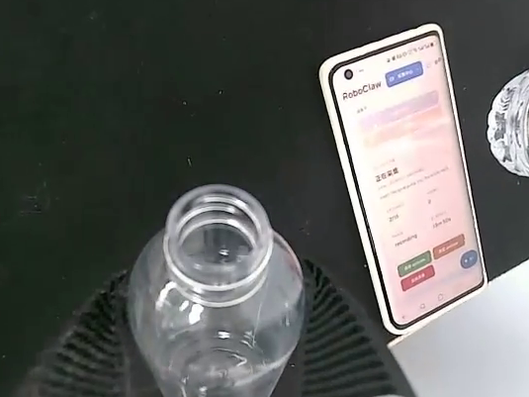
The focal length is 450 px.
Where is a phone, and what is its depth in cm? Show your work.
Location: (404, 173)
Edges: (377, 41), (446, 308)
Apparent size = sqrt((446 - 377)**2 + (308 - 41)**2) = 276 px
Actual size ~ 15.8 cm
Depth = focal length * actual size / apparent size = 450 * 15.8 / 276 = 25.8 cm
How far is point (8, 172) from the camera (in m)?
0.190
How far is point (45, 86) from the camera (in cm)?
18.8
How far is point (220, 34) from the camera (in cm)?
20.5
